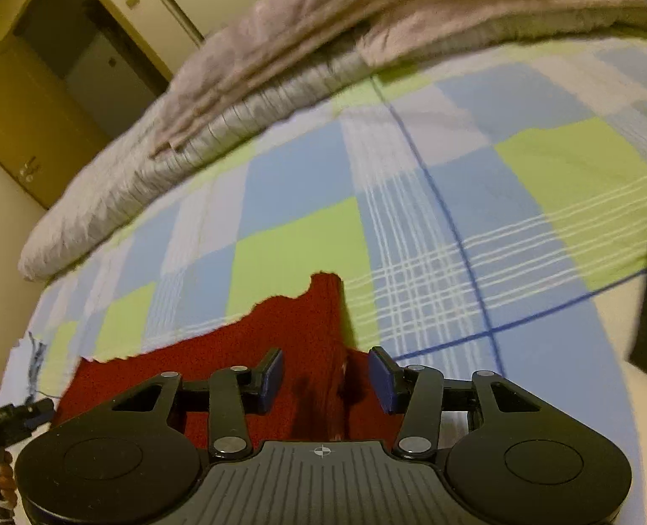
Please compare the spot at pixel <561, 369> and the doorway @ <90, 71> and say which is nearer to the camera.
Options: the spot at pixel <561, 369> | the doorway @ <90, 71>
the spot at pixel <561, 369>
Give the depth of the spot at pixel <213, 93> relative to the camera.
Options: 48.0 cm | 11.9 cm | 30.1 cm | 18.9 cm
48.0 cm
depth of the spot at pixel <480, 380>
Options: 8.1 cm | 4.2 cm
8.1 cm
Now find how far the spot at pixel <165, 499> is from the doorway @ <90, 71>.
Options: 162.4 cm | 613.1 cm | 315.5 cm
315.5 cm
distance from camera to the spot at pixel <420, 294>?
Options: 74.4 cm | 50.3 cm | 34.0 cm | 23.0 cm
23.0 cm
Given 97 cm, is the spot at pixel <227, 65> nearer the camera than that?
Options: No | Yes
Yes
